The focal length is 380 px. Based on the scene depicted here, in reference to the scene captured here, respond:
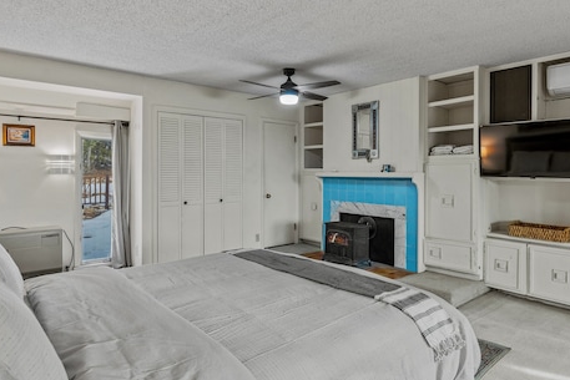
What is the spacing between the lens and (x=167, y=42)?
344 centimetres

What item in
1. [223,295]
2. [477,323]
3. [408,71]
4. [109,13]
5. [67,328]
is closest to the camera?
[67,328]

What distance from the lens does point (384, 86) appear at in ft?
16.3

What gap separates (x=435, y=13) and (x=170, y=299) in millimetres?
2688

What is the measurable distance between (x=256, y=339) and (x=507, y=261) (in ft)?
11.7

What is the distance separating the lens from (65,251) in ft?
17.3

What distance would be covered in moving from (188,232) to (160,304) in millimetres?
3496

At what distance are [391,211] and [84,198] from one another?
4301 millimetres

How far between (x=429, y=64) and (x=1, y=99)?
490cm

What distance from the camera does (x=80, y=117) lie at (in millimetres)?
5058

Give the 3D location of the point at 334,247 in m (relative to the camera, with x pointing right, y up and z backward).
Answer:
(0.67, -0.77, -5.16)

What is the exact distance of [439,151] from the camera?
4626mm

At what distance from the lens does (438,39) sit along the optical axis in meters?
3.35

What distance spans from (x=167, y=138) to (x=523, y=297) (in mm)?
4533

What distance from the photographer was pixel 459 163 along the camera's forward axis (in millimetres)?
4410

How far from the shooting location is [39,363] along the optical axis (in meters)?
1.06

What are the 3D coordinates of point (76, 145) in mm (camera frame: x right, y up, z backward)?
(-2886, 628, -5259)

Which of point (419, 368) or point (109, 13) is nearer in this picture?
point (419, 368)

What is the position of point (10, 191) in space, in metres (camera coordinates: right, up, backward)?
(-3.50, -0.01, -4.86)

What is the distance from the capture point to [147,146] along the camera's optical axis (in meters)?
4.80

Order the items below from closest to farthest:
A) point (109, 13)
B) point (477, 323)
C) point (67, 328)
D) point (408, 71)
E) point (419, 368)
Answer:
point (67, 328), point (419, 368), point (109, 13), point (477, 323), point (408, 71)

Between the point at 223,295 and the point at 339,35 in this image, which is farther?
the point at 339,35

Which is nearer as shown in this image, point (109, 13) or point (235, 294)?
point (235, 294)
